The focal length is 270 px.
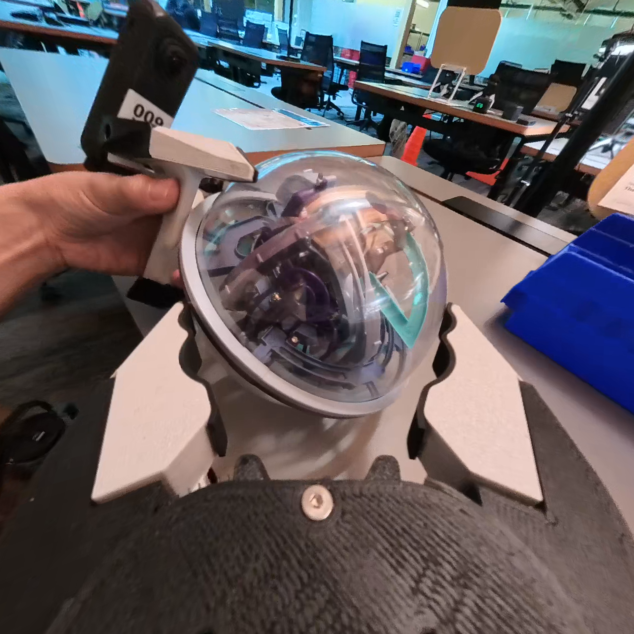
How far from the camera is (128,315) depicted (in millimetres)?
1135

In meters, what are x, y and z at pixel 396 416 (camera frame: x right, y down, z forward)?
(0.063, 0.078, 0.209)

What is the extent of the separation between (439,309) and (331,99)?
6.032 metres

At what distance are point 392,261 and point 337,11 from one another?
24.475 feet

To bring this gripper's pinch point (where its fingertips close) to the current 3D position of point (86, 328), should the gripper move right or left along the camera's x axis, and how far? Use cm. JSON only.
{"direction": "left", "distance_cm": 91.8}

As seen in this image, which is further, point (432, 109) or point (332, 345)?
point (432, 109)

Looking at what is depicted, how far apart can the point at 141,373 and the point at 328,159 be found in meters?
0.129

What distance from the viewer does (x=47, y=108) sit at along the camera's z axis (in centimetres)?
53.9

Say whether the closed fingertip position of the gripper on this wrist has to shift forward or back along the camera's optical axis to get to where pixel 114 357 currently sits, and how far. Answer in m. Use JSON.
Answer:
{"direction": "forward", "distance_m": 0.839}

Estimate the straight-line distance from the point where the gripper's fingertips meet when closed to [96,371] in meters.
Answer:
1.133

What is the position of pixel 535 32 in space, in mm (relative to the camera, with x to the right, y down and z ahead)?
(3429, -4465, 4170)

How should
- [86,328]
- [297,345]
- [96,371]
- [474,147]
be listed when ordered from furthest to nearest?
[474,147], [86,328], [96,371], [297,345]

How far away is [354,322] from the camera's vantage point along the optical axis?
0.116 metres

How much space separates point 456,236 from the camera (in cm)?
45.7

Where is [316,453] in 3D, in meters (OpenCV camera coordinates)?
(0.000, 0.093, 0.181)

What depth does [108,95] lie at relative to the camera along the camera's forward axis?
18.4 cm

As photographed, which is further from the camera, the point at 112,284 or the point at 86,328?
the point at 112,284

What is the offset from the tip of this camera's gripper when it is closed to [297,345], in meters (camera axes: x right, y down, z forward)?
(-0.008, 0.027, -0.037)

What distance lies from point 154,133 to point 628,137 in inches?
82.31

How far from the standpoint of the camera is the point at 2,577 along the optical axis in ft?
0.144

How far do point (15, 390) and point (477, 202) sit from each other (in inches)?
57.06

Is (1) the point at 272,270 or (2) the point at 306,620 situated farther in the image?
(1) the point at 272,270

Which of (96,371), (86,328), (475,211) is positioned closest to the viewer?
(475,211)

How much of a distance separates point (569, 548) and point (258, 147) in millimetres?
665

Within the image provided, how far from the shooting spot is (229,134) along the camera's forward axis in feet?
1.941

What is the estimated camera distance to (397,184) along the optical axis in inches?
5.49

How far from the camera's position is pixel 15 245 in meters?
0.173
